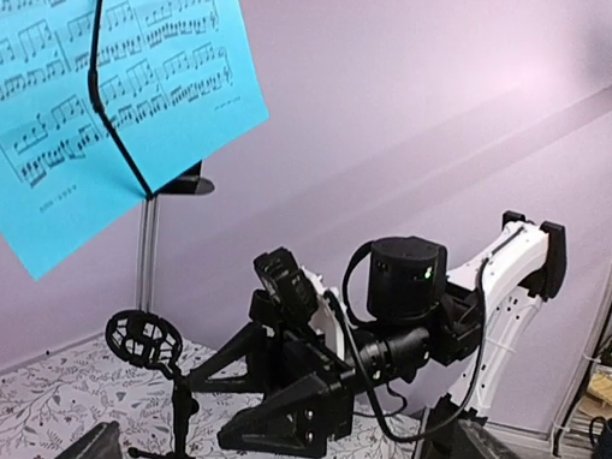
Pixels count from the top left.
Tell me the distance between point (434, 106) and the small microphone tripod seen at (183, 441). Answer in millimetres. 688 mm or so.
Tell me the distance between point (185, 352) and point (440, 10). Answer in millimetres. 894 mm or so.
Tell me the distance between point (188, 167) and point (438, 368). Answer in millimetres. 719 mm or so.
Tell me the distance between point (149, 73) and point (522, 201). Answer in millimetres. 680 mm or so.
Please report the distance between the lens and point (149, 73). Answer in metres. Roughly 0.209 m.
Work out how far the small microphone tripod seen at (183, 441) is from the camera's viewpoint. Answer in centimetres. Somewhere near 43.0 cm.
